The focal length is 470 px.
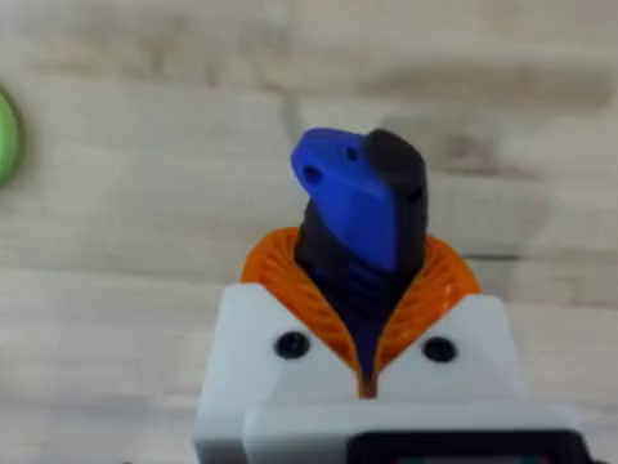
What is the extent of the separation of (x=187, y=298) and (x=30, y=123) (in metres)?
0.165

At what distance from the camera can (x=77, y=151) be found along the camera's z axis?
353mm

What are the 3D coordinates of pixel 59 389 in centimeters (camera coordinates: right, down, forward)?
(-18.9, 12.1, 38.2)

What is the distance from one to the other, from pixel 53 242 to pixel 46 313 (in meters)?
0.055

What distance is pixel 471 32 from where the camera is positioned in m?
0.317

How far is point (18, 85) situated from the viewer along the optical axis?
347 millimetres

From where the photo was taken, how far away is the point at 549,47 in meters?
0.315

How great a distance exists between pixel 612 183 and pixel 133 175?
353mm

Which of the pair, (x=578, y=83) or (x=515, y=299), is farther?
(x=515, y=299)

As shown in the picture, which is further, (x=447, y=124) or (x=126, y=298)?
(x=126, y=298)

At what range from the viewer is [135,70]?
0.339m

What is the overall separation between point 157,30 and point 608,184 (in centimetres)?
34.2

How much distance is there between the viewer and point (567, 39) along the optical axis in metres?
0.313

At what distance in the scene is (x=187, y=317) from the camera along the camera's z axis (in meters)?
0.368

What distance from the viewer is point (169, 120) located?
1.129 feet

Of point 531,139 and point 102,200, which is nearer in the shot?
point 531,139

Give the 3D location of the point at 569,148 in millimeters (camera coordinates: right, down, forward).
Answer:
(191, -61, 328)

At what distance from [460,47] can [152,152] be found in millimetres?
231

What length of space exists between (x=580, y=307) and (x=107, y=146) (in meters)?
0.373

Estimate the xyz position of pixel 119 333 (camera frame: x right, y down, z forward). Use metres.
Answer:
(-0.142, 0.076, 0.373)

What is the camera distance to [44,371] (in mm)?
380
